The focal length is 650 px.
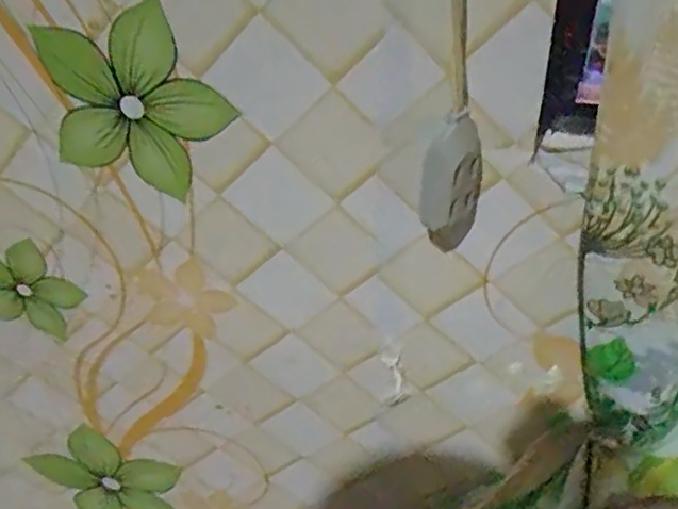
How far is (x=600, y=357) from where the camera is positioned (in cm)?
36.4

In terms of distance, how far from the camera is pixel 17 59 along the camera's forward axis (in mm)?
436

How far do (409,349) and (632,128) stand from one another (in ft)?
0.770

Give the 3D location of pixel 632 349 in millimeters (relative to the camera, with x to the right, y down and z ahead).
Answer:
(155, 50, 340)

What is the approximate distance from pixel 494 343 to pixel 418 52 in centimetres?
21.0

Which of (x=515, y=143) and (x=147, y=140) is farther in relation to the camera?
(x=147, y=140)

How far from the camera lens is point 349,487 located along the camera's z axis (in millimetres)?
579

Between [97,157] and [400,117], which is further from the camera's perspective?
[97,157]

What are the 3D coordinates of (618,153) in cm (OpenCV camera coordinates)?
(12.2, -4.4, 28.0)

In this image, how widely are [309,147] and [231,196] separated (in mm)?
61

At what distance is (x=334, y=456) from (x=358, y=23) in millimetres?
363

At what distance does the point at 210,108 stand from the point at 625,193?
22.4 centimetres

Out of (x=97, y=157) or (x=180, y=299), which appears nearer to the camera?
(x=97, y=157)

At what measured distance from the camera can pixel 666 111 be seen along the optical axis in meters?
0.265

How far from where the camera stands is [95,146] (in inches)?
15.49

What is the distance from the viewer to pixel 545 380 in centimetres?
45.7

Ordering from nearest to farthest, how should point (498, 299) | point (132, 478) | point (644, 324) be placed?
point (644, 324) < point (498, 299) < point (132, 478)

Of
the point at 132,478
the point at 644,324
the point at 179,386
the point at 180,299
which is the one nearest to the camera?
the point at 644,324

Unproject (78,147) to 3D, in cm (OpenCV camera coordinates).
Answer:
(-16.0, -6.6, 39.5)

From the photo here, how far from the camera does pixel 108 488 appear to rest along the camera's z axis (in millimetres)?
629

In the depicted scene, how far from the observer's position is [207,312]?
0.467 m

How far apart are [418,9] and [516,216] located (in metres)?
0.132

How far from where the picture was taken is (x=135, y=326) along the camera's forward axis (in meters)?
0.482
